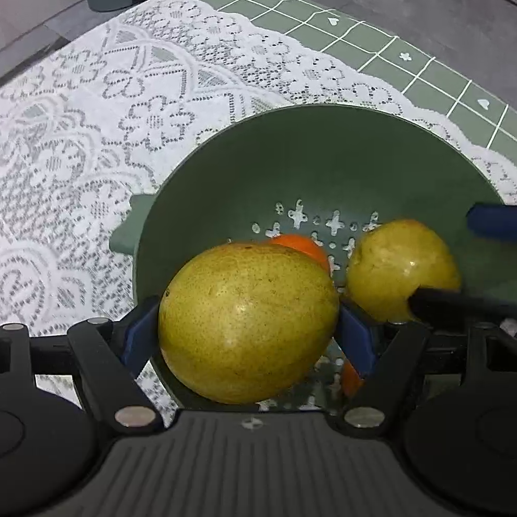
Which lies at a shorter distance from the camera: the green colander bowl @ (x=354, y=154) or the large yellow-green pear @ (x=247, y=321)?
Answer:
the large yellow-green pear
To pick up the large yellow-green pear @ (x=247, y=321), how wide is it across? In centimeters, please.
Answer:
6.5 cm
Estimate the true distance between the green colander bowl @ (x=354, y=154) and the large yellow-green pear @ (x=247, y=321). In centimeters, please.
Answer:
15.8 cm
